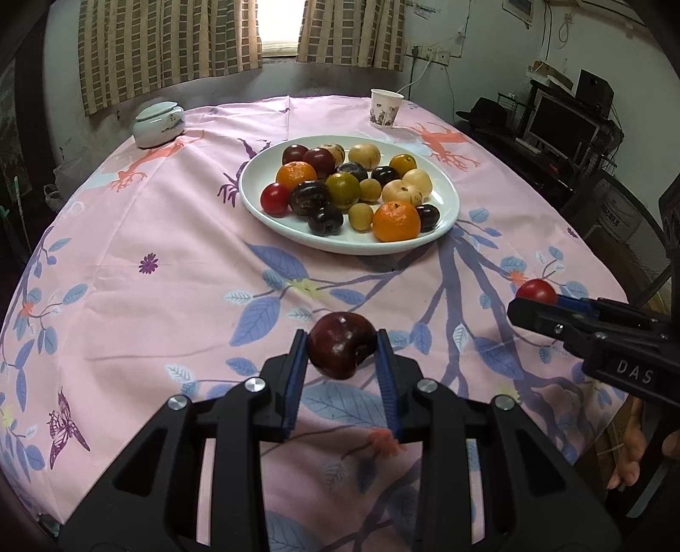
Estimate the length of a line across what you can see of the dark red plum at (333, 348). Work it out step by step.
Real span: about 3.1 cm
Edge pixels: (315, 368), (364, 317)
Span in the image = sqrt((364 - 315)^2 + (368 - 317)^2) = 71 px
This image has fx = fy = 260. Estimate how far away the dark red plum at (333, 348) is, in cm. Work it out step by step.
Distance = focal length * real span / span in the image = 260 * 3.1 / 71 = 11.4 cm
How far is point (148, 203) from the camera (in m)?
0.283
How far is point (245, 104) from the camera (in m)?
0.587
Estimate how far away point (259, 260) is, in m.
0.220
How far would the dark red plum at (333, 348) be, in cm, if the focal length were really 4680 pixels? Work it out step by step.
Distance = focal length * real span / span in the image = 4680 * 3.1 / 71 = 204.3 cm
